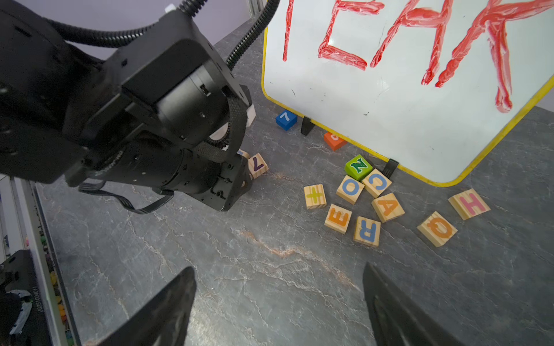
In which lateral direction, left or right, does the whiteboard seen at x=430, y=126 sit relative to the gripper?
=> right
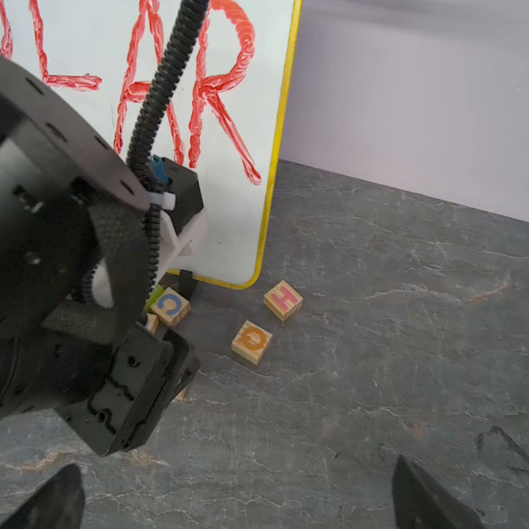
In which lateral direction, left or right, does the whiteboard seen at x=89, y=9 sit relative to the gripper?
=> left
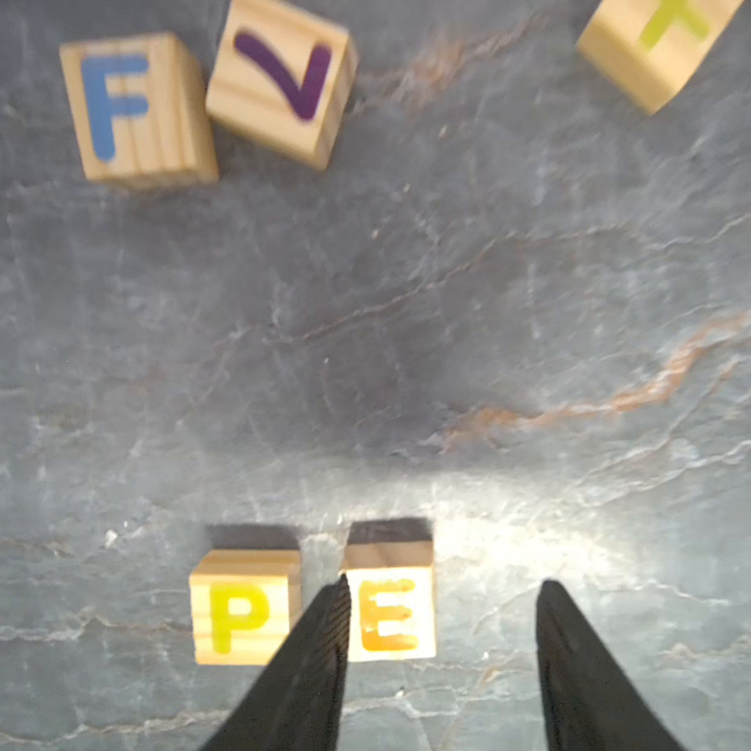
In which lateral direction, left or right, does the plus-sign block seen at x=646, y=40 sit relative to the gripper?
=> right
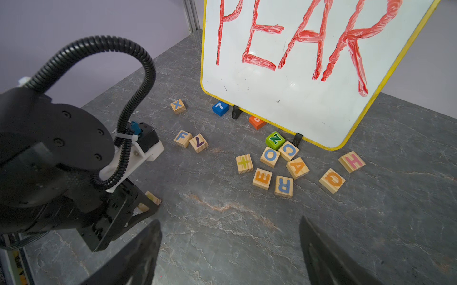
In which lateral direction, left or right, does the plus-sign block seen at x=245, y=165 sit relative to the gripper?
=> right
